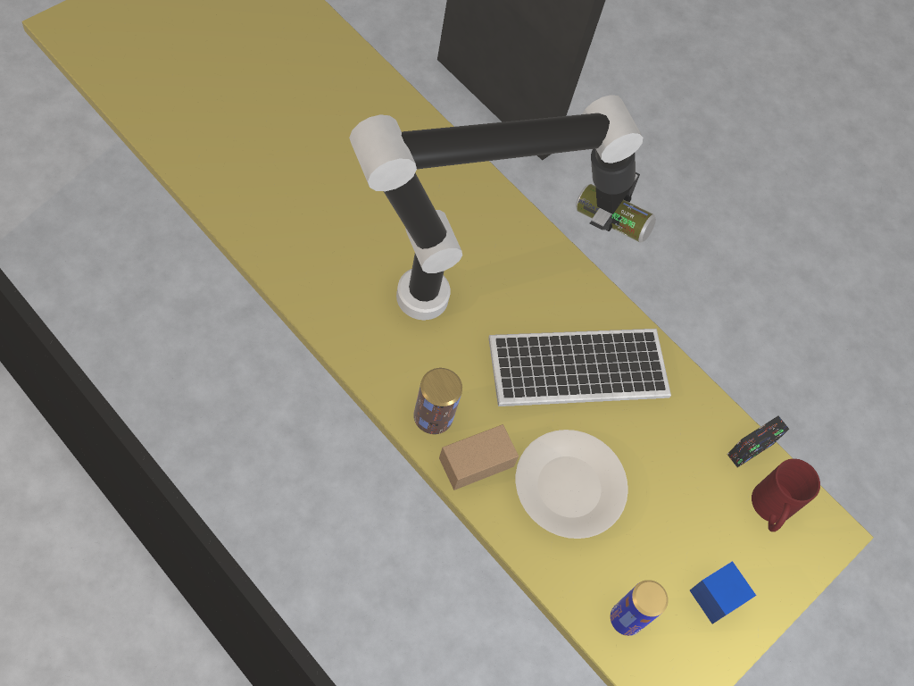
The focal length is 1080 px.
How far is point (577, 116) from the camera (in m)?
1.598
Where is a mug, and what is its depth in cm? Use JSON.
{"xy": [793, 484], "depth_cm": 177.7}
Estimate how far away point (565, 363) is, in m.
1.840
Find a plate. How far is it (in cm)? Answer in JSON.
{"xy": [571, 484], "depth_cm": 175.4}
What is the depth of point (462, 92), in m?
2.946
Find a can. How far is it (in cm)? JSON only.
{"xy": [437, 400], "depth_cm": 166.1}
